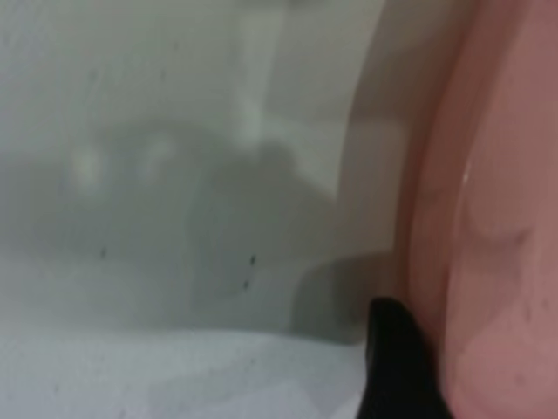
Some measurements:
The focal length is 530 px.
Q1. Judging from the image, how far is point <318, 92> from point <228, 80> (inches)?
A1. 0.8 in

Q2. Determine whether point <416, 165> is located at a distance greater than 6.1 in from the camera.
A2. No

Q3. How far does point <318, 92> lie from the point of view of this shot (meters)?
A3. 0.113 m

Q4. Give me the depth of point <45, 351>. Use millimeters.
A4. 108 mm

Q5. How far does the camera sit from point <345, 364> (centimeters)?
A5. 14.2 cm

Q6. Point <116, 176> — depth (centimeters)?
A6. 10.3 cm

